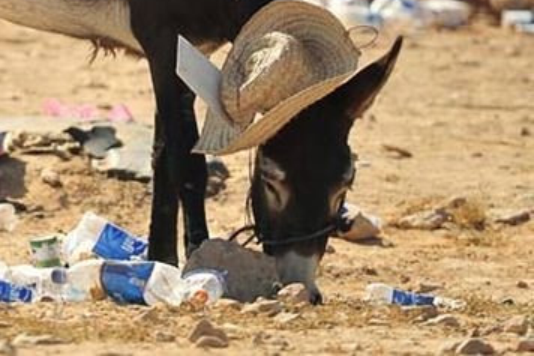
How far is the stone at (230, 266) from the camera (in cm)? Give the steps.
Opposite edges: (190, 254), (279, 288)
Real span ≈ 33.9 cm
Apparent span = √((279 - 190)² + (288 - 254)²) = 95 px
Focal length ≈ 3980 px
Distance = focal length · real span / apparent span = 3980 · 33.9 / 95 = 1420.2 cm
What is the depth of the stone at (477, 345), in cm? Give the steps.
Opposite edges: (453, 351), (495, 351)
Real span ≈ 12.1 cm
Apparent span = 495 - 453 = 42 px
Distance = focal length · real span / apparent span = 3980 · 12.1 / 42 = 1146.6 cm
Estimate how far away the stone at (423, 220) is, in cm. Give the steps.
Opposite edges: (397, 226), (450, 216)
Real span ≈ 26.0 cm
Apparent span = √((450 - 397)² + (226 - 216)²) = 54 px
Distance = focal length · real span / apparent span = 3980 · 26.0 / 54 = 1916.3 cm
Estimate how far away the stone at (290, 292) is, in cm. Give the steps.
Opposite edges: (276, 294), (309, 294)
Real span ≈ 11.7 cm
Apparent span = 309 - 276 = 33 px
Distance = focal length · real span / apparent span = 3980 · 11.7 / 33 = 1411.1 cm
